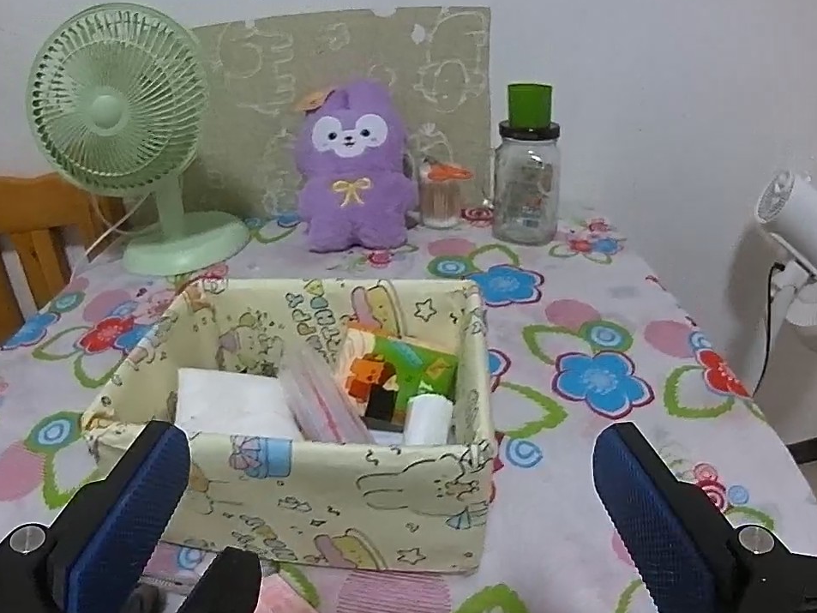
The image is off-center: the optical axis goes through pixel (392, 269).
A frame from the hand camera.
Question: Estimate where the green lid is relative to the camera in 3D, returning x, y, z in metres with axes x forward, y right, z down.
Answer: [0.564, 0.159, -0.204]

Question: Where is the purple plush located with respect to the camera? Answer as x, y, z in metres, with axes x forward, y right, z down.
Answer: [0.616, -0.037, -0.101]

